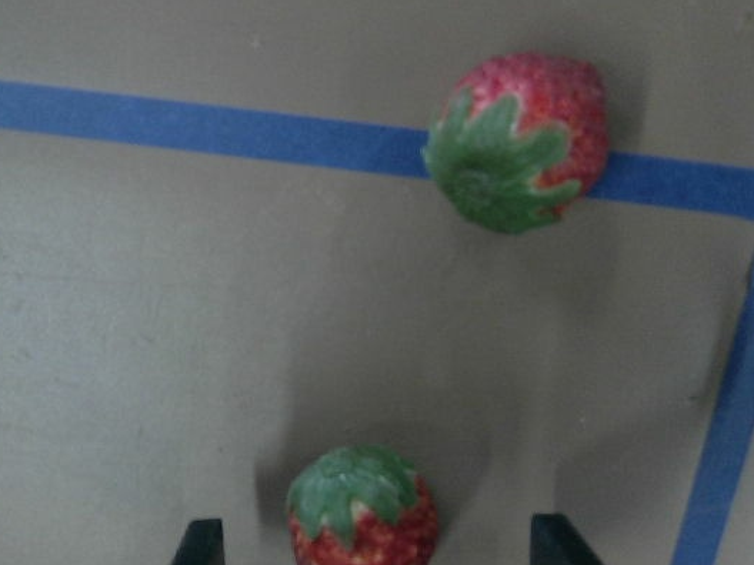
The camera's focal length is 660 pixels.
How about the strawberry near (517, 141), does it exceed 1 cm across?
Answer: yes
